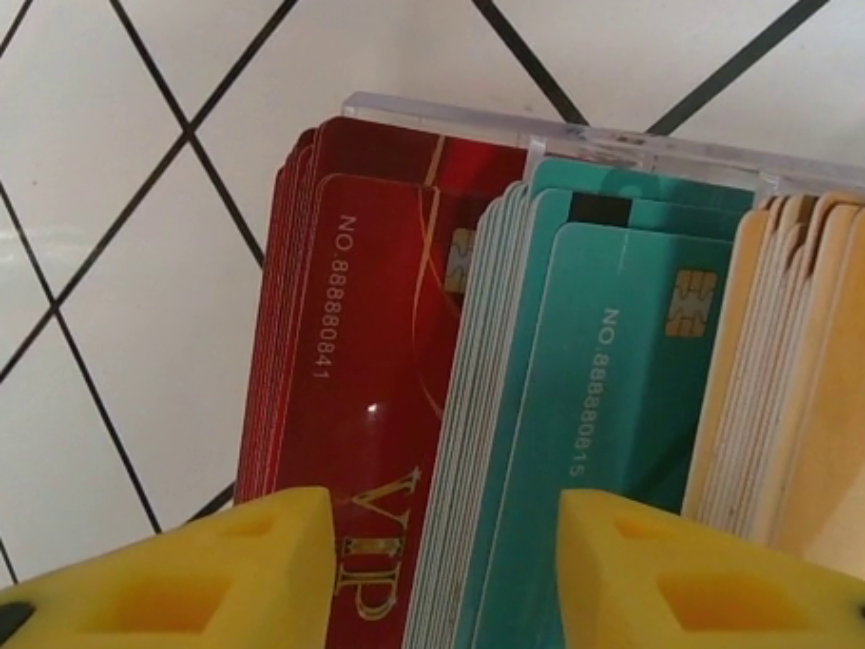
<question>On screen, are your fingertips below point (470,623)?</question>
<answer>No.</answer>
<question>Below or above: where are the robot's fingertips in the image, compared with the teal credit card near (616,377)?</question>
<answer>The robot's fingertips appear below the teal credit card near (616,377) in the image.</answer>
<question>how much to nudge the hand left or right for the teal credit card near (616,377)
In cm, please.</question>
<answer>2.4 cm right.</answer>
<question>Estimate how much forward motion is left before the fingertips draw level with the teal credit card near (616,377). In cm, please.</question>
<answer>The teal credit card near (616,377): 1.9 cm.</answer>
